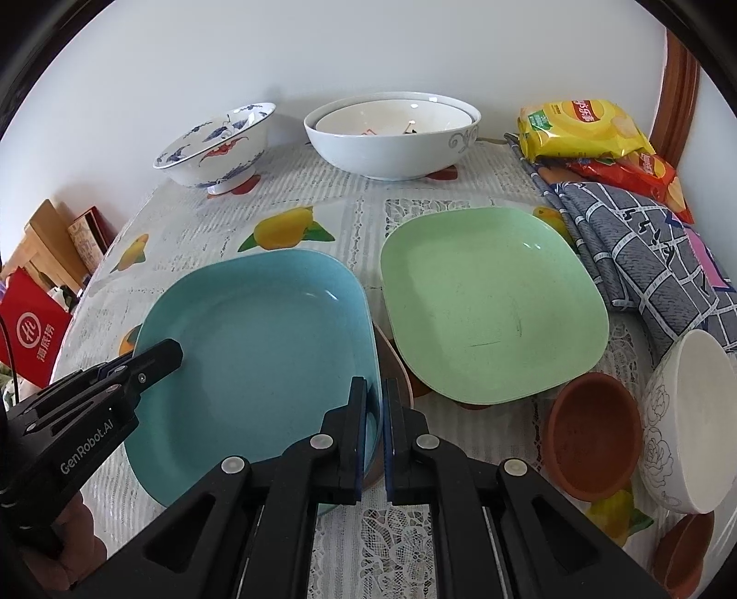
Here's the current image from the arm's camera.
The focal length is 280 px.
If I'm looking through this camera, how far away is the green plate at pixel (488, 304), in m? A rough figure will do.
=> 0.19
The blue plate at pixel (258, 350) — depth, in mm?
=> 162
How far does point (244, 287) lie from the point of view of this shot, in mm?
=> 177
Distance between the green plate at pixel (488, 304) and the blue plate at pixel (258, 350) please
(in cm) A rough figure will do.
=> 15
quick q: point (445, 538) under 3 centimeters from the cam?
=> No.
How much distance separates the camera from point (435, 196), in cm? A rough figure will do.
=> 25
